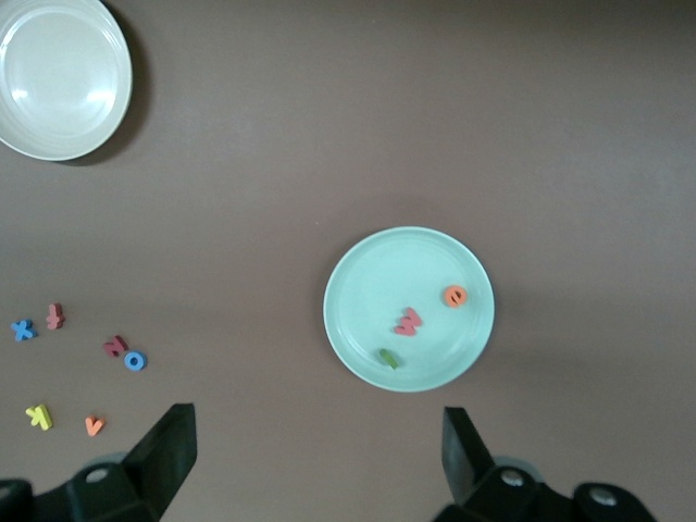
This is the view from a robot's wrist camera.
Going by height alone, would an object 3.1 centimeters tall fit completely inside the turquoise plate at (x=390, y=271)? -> No.
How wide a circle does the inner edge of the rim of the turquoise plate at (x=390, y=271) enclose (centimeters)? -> 18.9 centimeters.
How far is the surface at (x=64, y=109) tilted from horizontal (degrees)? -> 1°.
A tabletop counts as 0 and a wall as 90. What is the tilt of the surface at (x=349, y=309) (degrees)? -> 12°.
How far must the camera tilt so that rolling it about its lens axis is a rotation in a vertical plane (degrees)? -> 81°.
